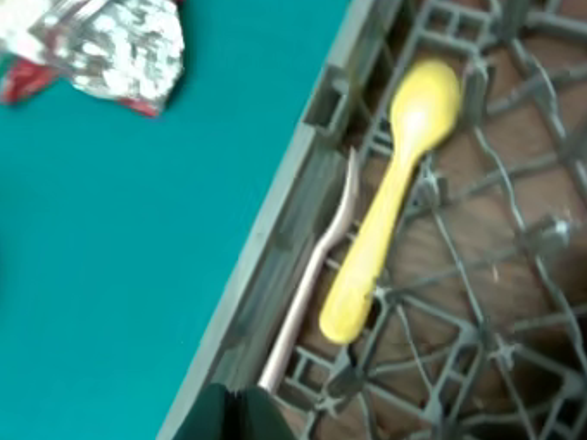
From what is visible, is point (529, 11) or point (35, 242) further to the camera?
point (35, 242)

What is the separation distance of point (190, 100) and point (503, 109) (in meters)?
0.196

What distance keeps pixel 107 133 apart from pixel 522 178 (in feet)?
0.882

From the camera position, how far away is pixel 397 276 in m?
0.311

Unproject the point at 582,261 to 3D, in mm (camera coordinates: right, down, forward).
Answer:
(143, 20, 295)

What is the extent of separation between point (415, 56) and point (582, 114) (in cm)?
8.9

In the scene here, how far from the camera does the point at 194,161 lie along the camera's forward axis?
372 millimetres

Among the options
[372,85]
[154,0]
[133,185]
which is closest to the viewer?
[372,85]

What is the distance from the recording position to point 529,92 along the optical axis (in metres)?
0.305

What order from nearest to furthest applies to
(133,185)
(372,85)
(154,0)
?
(372,85) < (154,0) < (133,185)

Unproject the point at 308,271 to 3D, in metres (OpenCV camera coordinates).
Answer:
(0.007, 0.026, 0.290)

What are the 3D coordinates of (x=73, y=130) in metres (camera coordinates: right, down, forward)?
(-0.163, -0.066, 0.398)

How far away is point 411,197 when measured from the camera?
310 mm

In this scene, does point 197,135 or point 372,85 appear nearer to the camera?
point 372,85

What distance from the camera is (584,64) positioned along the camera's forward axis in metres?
0.301

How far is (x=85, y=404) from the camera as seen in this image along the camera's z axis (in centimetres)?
36.6

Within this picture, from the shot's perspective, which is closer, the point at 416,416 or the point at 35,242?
the point at 416,416

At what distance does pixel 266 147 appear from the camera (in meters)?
0.362

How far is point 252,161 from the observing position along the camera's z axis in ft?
1.191

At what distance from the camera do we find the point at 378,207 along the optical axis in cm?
28.3

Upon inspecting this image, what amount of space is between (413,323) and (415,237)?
46 millimetres

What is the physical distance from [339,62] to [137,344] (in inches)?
8.89

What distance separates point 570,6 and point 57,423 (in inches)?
15.73
